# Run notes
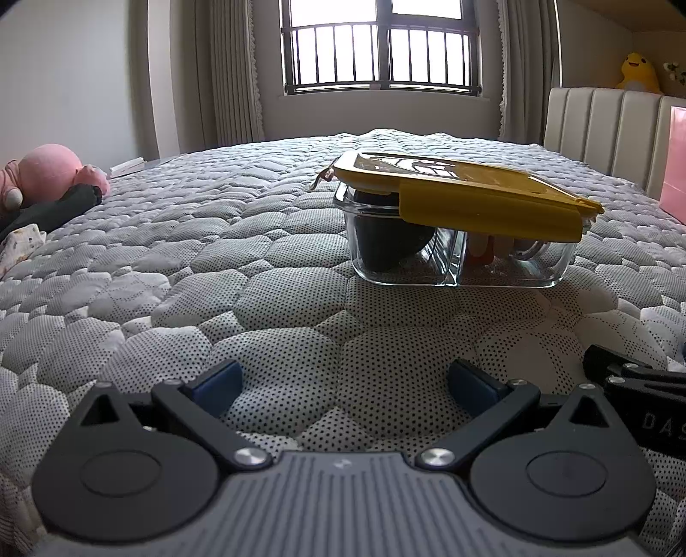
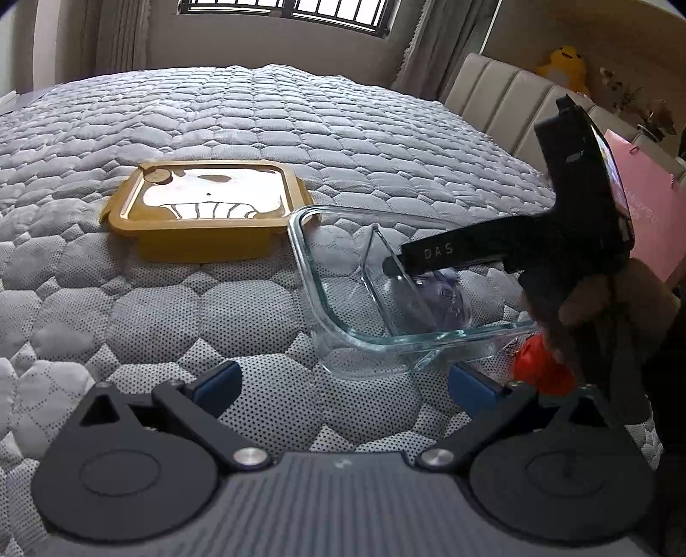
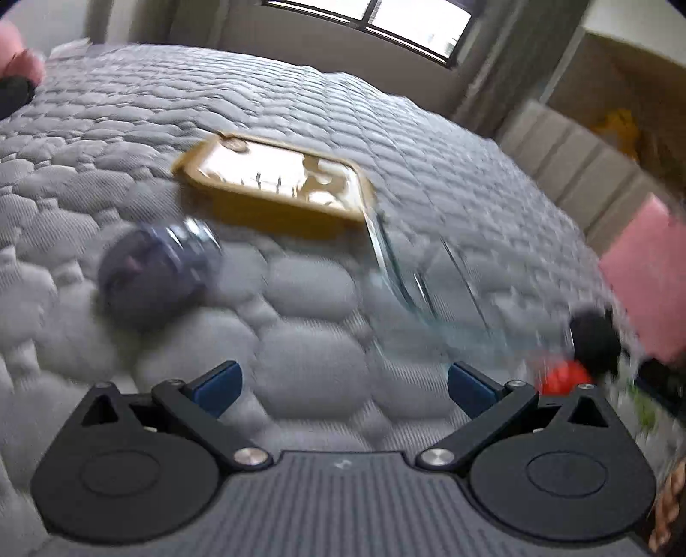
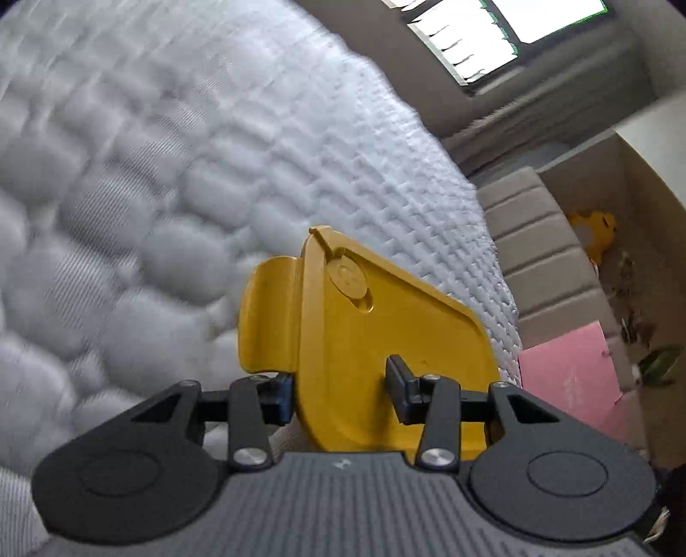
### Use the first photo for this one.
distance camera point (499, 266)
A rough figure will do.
207 mm, roughly.

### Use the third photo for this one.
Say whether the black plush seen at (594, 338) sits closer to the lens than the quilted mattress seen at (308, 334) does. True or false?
false

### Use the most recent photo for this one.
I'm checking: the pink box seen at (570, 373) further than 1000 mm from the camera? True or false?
false

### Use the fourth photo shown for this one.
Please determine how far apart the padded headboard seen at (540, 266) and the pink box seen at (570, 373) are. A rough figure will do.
About 503 mm.

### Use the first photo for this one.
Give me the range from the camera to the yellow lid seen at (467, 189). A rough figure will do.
Estimated at 153 mm.

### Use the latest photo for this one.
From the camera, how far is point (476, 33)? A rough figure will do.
I'd say 1417 mm.

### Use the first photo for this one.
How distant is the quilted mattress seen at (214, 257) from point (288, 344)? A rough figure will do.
Around 140 mm.

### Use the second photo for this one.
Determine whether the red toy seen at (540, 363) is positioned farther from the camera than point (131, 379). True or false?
true

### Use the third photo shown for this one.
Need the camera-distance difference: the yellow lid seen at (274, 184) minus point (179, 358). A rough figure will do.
My estimate is 116 mm.

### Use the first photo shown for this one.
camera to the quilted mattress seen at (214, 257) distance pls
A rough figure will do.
Close to 263 mm.

